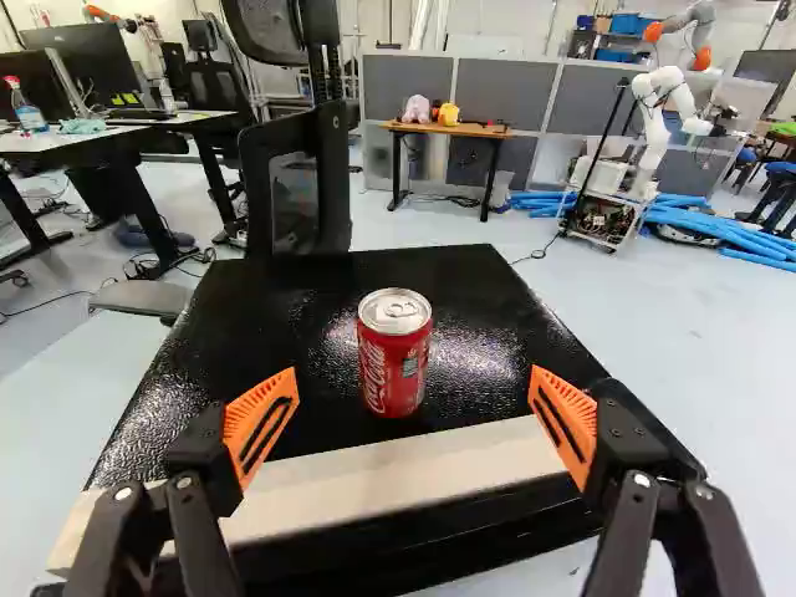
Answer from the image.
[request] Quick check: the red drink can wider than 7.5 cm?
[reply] nope
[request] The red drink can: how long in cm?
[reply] ~11 cm
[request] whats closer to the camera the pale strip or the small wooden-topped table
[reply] the pale strip
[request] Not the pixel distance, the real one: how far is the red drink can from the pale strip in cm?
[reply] ~10 cm
